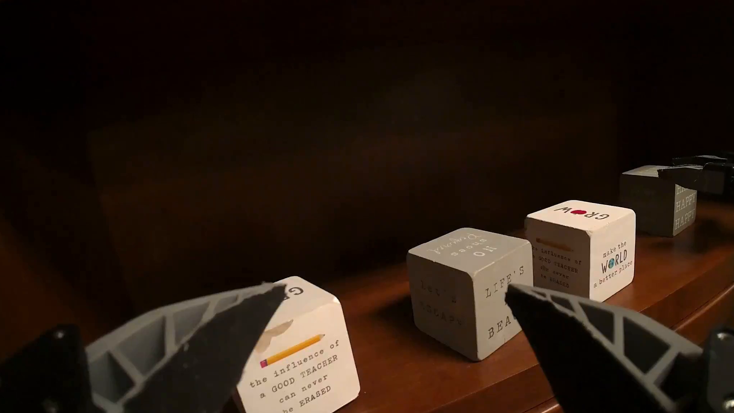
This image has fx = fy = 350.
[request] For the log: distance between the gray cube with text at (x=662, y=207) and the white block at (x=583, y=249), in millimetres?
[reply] 211 mm
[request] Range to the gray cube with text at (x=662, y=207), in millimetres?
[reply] 404 mm
